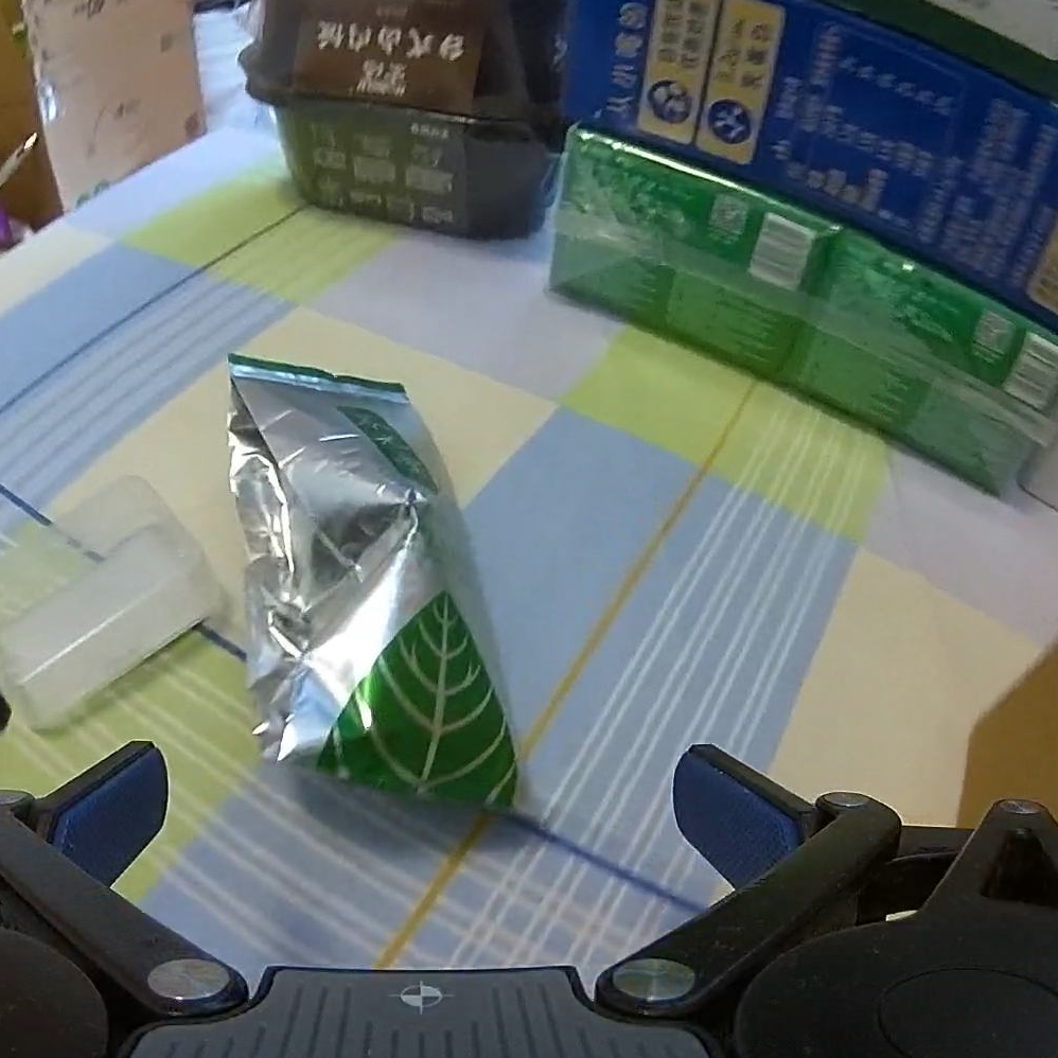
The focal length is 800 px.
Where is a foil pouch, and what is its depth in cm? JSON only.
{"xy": [371, 667], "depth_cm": 21.4}
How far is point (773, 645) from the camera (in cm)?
27.1
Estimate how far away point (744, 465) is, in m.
0.33
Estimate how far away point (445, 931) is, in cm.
21.2
